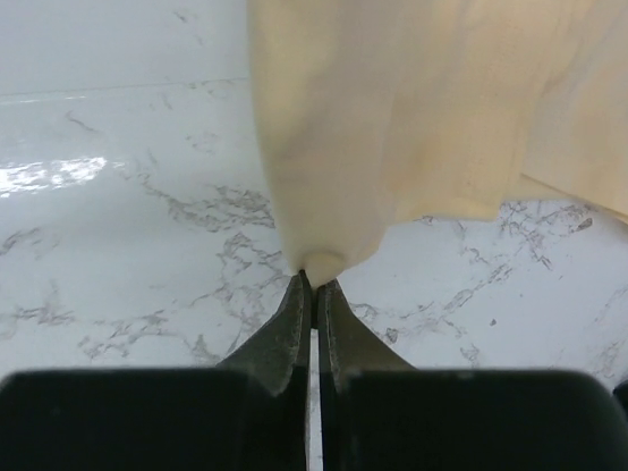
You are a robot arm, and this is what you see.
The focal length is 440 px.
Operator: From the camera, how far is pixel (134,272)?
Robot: around 21.5 centimetres
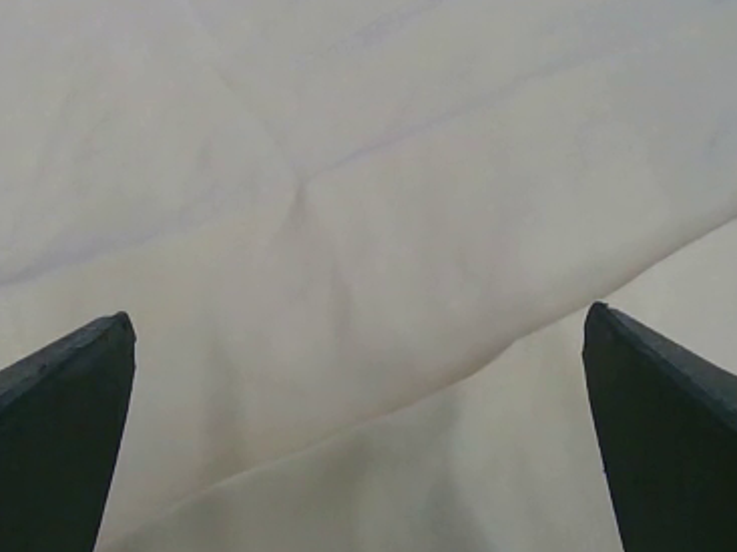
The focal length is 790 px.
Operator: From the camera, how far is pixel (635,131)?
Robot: around 26.5 centimetres
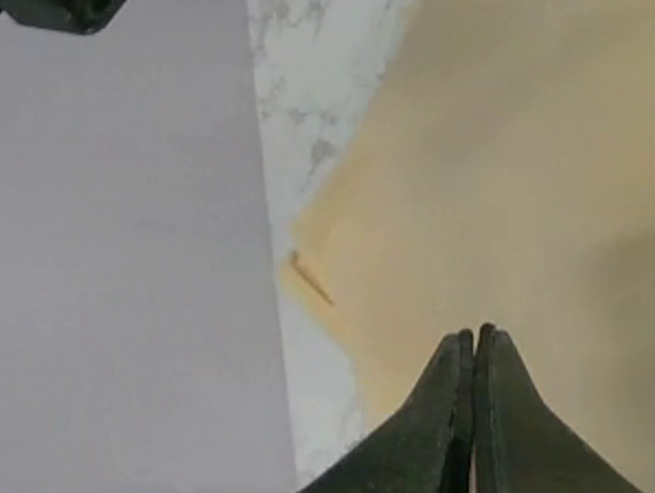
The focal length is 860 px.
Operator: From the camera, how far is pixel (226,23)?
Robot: around 53.8 centimetres
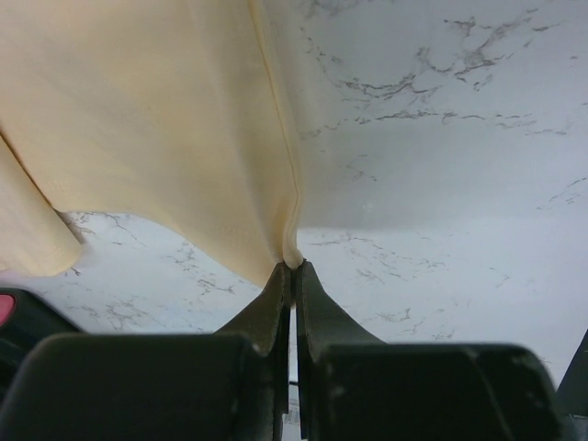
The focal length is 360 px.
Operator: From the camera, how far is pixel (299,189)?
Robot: around 15.4 centimetres
